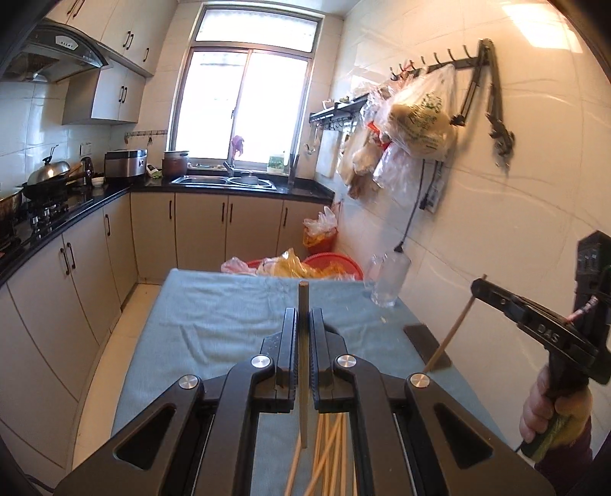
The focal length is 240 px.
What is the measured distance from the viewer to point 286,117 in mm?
1831

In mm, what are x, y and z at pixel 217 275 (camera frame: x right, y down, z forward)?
(-246, 60, 634)

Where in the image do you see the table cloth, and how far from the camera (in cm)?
(214,324), 46.2 cm

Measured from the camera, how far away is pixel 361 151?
1.01m

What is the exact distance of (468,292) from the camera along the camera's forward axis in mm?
556

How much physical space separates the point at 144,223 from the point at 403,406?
1728 millimetres

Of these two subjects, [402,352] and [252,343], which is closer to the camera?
[252,343]

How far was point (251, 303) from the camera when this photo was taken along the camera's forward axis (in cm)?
55.8

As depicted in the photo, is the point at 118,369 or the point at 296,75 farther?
the point at 296,75

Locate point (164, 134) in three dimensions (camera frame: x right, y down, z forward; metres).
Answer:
(-1.180, -1.014, 1.549)

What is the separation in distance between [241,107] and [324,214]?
1.27 metres

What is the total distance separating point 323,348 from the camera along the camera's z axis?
0.291 feet

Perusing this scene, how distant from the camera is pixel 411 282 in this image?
811mm

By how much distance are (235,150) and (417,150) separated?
1.40 metres

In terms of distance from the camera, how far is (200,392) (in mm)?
62

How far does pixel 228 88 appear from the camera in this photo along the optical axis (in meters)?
1.61

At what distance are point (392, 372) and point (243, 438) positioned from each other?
477 mm

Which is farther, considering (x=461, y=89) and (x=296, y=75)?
(x=296, y=75)
